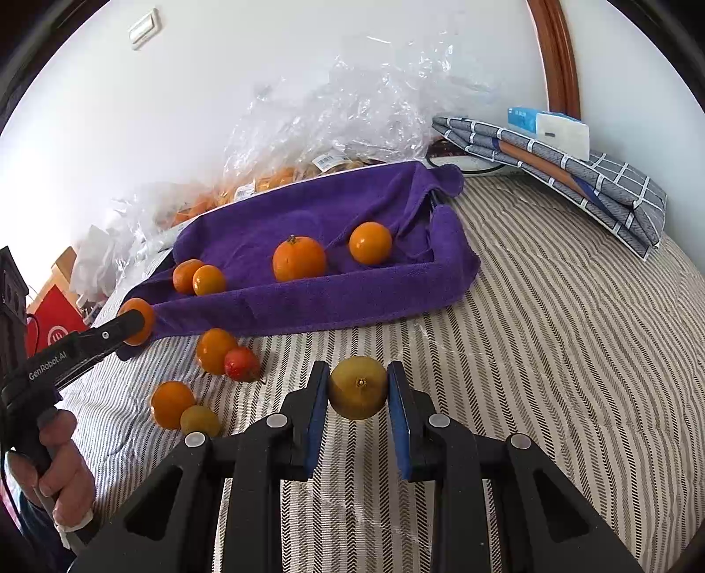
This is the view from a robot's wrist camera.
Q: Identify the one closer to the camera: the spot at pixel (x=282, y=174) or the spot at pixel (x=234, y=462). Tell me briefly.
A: Going with the spot at pixel (x=234, y=462).
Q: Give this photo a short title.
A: Gripper Sorting Fruit
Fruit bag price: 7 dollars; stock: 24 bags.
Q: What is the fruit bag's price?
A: The fruit bag costs 7 dollars.
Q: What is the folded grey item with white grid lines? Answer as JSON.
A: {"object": "folded cloth"}
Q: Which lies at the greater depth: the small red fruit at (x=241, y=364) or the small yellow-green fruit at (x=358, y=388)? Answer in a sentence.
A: It would be the small red fruit.
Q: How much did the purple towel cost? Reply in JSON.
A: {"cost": null, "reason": "can't tell from the photo"}
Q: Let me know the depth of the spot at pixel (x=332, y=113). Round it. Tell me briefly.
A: 0.36 m or so.
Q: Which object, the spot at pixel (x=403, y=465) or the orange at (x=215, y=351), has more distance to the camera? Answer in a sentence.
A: My answer is the orange at (x=215, y=351).
